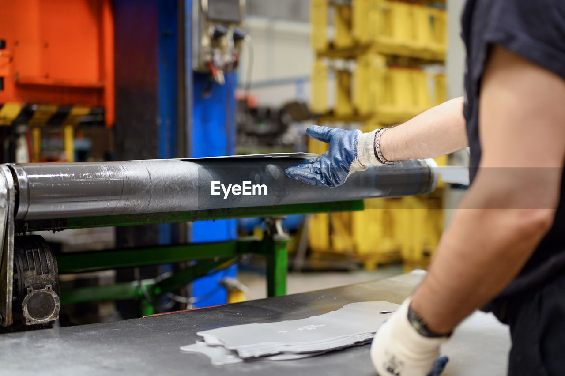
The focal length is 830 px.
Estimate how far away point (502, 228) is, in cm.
115.6
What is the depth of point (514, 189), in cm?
115.4
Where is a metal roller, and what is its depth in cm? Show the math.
Pixel: (193, 187)
Edges: (20, 190), (437, 180)
Size in the image = sqrt((437 - 20)^2 + (190 - 180)^2) = 417 px
Physical size: about 82.8 cm
Distance = focal length * physical size / size in the image = 830 * 82.8 / 417 = 164.8 cm
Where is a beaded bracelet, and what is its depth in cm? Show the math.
Pixel: (378, 147)
Edges: (377, 130), (382, 163)
Size in the image = sqrt((382 - 377)^2 + (163 - 130)^2) = 33 px
Physical size: about 6.9 cm
Distance = focal length * physical size / size in the image = 830 * 6.9 / 33 = 173.5 cm
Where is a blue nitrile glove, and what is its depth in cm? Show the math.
Pixel: (337, 157)
Edges: (289, 177), (374, 140)
Size in the image = sqrt((374 - 289)^2 + (177 - 140)^2) = 93 px
Physical size: about 19.2 cm
Distance = focal length * physical size / size in the image = 830 * 19.2 / 93 = 171.4 cm
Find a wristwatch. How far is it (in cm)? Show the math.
Pixel: (423, 325)
Edges: (408, 315), (448, 337)
Size in the image = sqrt((448 - 408)^2 + (337 - 315)^2) = 46 px
Physical size: about 6.8 cm
Distance = focal length * physical size / size in the image = 830 * 6.8 / 46 = 122.7 cm
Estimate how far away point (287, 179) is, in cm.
179.3
